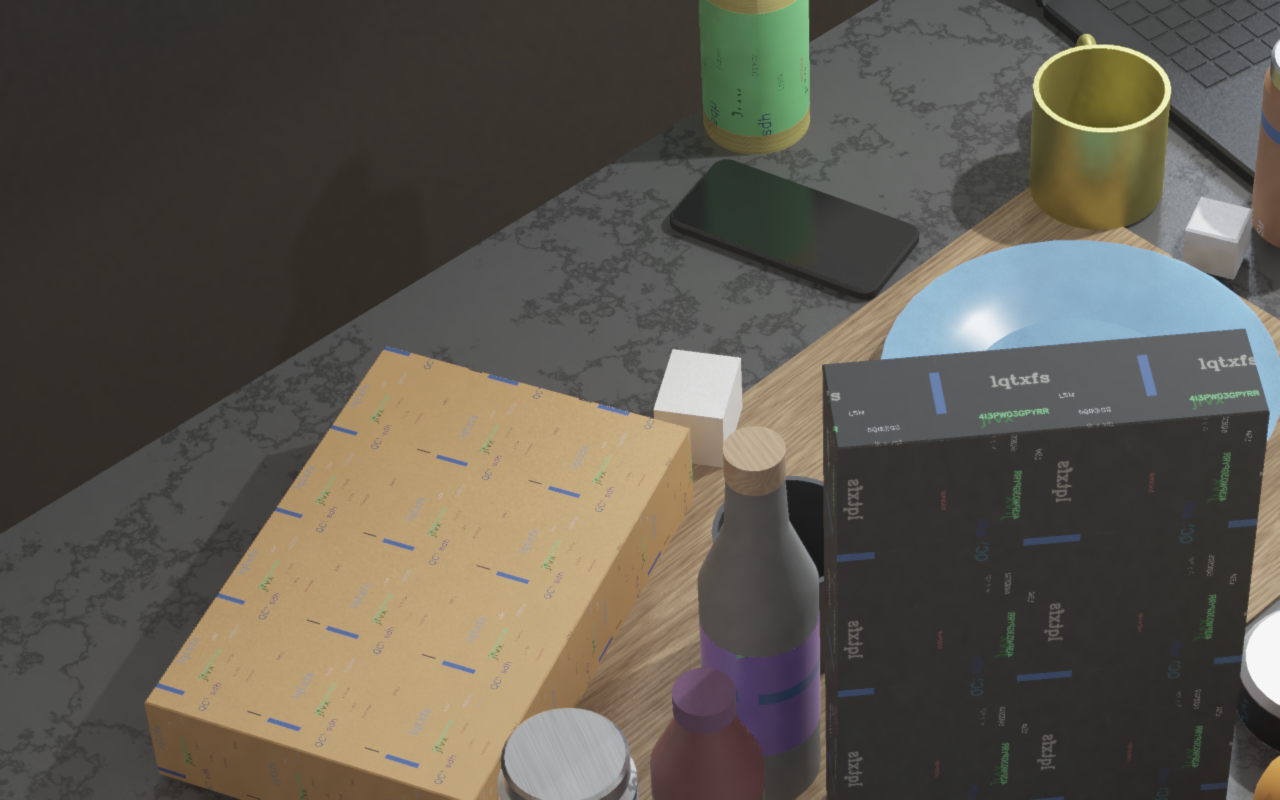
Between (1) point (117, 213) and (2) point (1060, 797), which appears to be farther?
(1) point (117, 213)

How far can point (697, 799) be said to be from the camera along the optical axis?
5.601ft

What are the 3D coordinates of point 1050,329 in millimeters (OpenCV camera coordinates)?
(238, -41, 2092)

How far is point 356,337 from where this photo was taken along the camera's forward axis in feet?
6.964

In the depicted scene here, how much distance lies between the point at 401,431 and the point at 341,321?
1.327 ft

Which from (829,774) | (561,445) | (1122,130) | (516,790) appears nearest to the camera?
(516,790)

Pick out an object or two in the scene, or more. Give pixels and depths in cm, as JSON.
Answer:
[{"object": "block", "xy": [702, 401], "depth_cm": 201.3}]

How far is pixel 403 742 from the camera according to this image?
1820mm

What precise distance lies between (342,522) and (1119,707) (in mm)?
441

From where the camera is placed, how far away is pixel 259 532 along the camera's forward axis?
193.0cm

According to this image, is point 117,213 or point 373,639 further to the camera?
point 117,213

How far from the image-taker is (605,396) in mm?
2078

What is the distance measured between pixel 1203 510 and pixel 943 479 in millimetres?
125

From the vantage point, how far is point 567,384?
208.7 cm

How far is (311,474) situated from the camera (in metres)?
1.958

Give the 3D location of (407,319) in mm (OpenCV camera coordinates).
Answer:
(-137, -48, 2132)

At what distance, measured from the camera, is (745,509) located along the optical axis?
1.724 metres

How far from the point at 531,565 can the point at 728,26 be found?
1.368 feet
